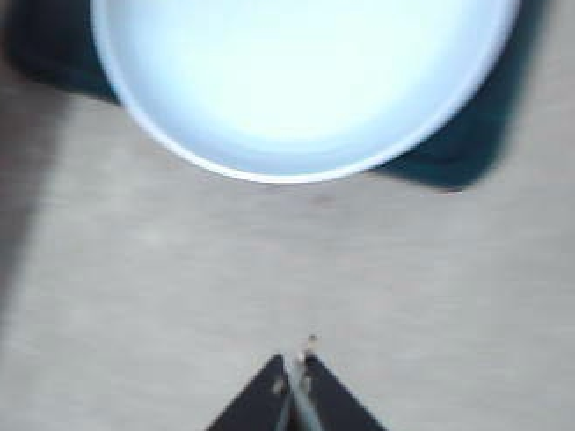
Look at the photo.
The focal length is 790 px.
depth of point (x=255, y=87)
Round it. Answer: about 40 cm
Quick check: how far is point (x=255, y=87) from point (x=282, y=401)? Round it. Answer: about 30 cm
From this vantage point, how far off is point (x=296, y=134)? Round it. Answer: about 39 cm
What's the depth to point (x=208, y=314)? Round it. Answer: about 39 cm
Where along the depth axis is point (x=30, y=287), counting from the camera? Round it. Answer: about 41 cm
